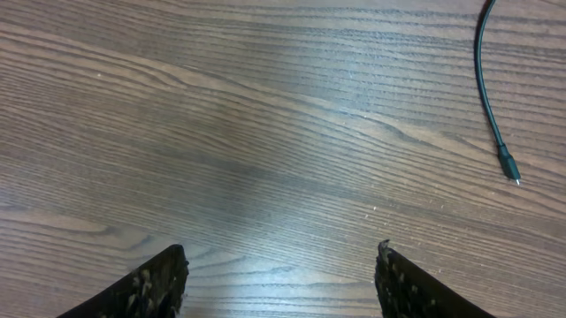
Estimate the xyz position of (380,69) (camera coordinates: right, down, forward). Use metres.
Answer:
(0.083, -0.078, 0.245)

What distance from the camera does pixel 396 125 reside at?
0.841ft

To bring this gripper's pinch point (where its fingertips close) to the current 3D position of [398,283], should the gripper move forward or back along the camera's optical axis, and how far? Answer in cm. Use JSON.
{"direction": "back", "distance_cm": 1.8}

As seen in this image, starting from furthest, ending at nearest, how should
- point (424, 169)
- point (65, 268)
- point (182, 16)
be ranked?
point (65, 268)
point (424, 169)
point (182, 16)

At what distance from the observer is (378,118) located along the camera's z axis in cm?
25.5

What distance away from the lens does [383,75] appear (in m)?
0.247

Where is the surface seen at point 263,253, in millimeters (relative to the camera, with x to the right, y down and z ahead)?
(-20, 92, 284)

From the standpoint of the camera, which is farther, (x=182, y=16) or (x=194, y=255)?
(x=194, y=255)

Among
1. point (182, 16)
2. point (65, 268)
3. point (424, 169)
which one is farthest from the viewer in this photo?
point (65, 268)

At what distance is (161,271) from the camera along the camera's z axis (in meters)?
0.076

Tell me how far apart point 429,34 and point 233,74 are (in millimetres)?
169

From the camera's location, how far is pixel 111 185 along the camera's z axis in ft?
0.876

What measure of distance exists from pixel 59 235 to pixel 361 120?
30.9 cm

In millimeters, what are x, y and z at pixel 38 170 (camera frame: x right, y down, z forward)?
(-227, 10, 263)

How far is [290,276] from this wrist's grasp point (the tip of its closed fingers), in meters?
0.212

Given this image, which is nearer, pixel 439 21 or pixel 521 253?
pixel 439 21

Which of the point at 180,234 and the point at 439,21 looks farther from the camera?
the point at 180,234

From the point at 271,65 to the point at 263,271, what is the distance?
0.649ft

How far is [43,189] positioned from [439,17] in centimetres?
38.5

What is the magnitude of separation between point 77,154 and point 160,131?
8.1cm

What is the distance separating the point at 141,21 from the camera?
236mm

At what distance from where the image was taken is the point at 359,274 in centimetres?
29.0

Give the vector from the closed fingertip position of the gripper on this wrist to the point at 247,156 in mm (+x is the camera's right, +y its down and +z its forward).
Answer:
(-32, -36, 166)

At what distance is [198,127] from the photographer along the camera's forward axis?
0.255 meters

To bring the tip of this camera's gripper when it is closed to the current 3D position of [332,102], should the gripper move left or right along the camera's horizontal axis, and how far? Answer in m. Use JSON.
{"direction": "right", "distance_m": 0.044}

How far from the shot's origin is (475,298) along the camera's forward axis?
297 millimetres

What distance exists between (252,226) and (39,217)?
20.5 cm
